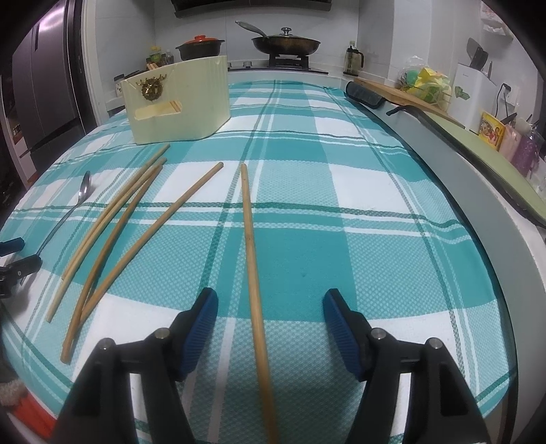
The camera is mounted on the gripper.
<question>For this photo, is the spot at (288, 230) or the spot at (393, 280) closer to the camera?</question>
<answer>spot at (393, 280)</answer>
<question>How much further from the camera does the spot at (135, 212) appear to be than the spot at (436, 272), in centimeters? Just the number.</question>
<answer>5</answer>
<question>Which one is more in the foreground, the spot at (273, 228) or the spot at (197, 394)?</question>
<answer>spot at (197, 394)</answer>
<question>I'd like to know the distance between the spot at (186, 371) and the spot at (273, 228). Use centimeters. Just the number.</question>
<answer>11</answer>
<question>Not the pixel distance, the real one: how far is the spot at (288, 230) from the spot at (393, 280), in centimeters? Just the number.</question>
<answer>9</answer>
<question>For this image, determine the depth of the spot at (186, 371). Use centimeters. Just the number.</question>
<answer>6</answer>
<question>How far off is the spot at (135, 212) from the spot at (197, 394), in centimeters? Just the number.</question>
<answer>16</answer>
